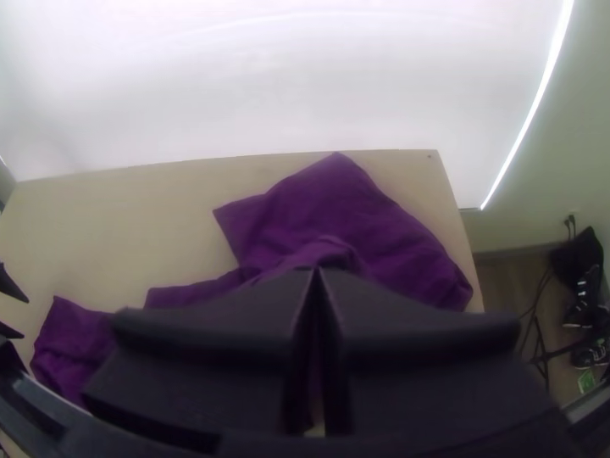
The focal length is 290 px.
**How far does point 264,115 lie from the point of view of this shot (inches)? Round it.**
23 inches

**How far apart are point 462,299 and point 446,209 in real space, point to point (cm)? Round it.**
17 centimetres

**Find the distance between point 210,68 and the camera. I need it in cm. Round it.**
49 centimetres

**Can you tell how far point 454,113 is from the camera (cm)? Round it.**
54 centimetres

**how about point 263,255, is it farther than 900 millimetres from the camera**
no

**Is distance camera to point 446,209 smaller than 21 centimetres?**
no

